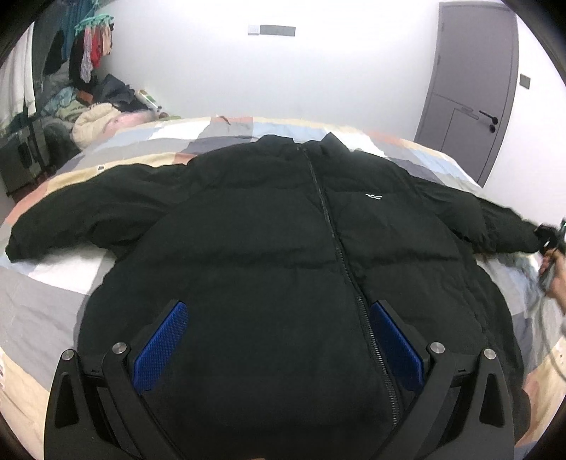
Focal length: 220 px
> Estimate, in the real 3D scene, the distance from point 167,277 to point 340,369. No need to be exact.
approx. 19 centimetres
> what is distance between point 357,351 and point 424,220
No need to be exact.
approx. 27 centimetres
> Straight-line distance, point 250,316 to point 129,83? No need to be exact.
approx. 207 centimetres
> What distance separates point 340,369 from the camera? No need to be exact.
approx. 14 centimetres
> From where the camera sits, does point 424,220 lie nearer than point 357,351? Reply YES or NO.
NO
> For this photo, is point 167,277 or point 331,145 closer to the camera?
point 167,277
